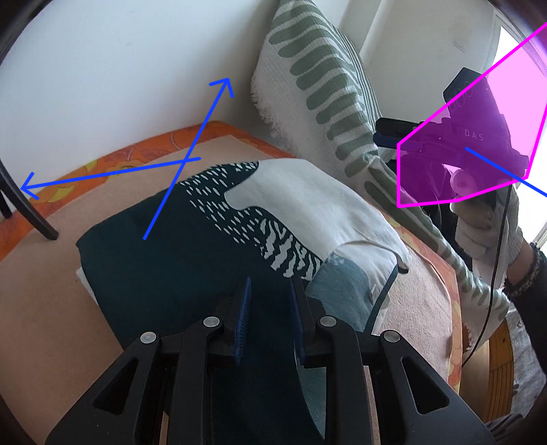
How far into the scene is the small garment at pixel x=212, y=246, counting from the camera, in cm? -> I'd say 16.0 centimeters.
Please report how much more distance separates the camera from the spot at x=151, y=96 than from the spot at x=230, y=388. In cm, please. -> The spot at x=151, y=96 sits 17.1 centimeters further back.
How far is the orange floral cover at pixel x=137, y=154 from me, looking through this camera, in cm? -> Roughly 27.1 centimeters from the viewpoint.
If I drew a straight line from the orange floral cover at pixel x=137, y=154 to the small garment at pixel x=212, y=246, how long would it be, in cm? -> Close to 23.8 centimeters.
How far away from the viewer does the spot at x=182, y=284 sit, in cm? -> Depth: 13.2 centimeters.
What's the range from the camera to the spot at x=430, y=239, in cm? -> It's roughly 36.1 centimeters from the lens.
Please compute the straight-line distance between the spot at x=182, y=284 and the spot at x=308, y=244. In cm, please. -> Best guess: 10.0 centimeters.
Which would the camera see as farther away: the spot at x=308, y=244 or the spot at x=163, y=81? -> The spot at x=163, y=81 is farther.
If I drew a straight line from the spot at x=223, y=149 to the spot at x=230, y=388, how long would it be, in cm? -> Estimated: 33.9 centimeters.
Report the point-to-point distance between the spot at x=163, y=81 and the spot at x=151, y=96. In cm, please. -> approx 3.2 centimeters
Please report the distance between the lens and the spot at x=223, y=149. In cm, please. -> That's 33.9 centimeters.
